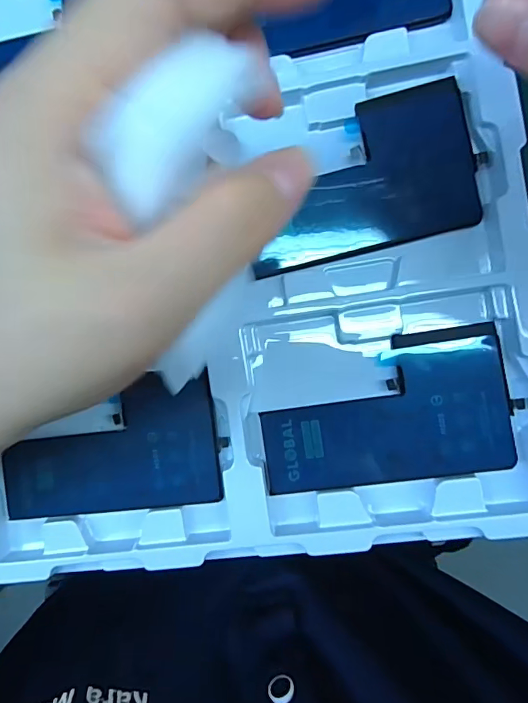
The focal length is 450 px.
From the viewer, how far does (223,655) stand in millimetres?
216

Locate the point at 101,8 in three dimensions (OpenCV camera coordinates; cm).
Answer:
(-3.3, -6.8, 8.6)

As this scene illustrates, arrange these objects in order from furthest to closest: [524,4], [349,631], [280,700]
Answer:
[349,631] > [280,700] > [524,4]

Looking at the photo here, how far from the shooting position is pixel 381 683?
194 millimetres

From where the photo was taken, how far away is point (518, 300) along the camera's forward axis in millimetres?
206

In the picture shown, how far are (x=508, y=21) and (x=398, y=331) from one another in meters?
0.12

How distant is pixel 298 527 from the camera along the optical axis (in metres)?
0.21

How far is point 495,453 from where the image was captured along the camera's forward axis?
0.693 ft

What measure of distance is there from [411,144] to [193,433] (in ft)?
0.55

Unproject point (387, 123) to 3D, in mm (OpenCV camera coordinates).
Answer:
(54, -102, 211)

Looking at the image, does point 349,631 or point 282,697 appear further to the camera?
point 349,631

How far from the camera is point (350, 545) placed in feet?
0.67

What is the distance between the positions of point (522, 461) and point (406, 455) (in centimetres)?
5.0

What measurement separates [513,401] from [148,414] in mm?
167

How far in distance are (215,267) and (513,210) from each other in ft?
0.53

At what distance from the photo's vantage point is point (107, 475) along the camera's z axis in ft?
0.69

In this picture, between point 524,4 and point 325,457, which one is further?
point 325,457

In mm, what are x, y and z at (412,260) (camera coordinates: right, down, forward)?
(67, -42, 218)

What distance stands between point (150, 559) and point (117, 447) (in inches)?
2.14

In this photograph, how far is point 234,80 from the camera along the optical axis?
0.10m

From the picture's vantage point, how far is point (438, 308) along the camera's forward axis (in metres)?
0.22

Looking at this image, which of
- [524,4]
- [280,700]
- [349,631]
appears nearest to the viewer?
[524,4]

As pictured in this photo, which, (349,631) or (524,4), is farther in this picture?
(349,631)
